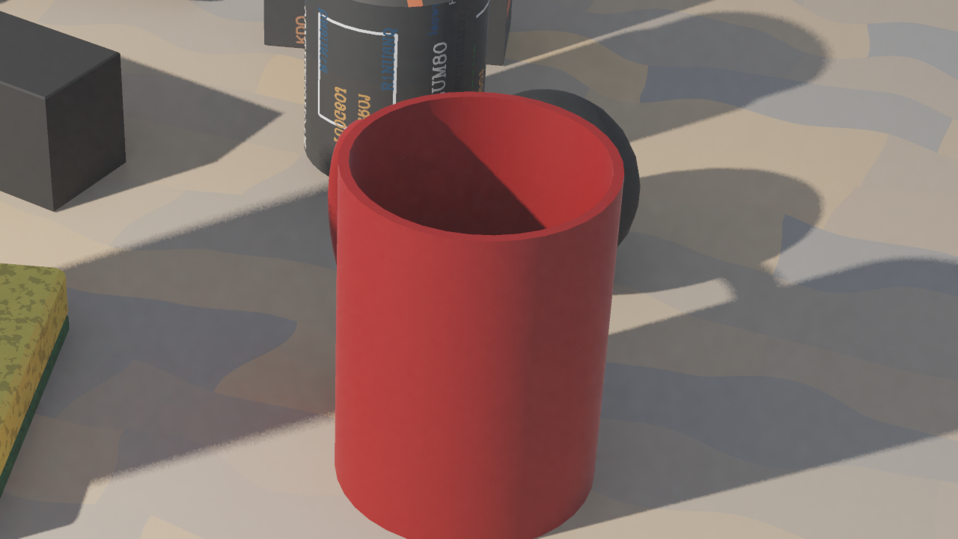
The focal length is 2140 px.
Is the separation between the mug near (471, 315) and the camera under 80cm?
yes
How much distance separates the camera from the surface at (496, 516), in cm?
approx. 62.7cm
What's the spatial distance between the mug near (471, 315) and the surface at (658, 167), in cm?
approx. 24.9cm
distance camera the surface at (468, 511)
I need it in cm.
approx. 62.5cm
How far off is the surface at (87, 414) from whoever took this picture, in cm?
approx. 67.8cm
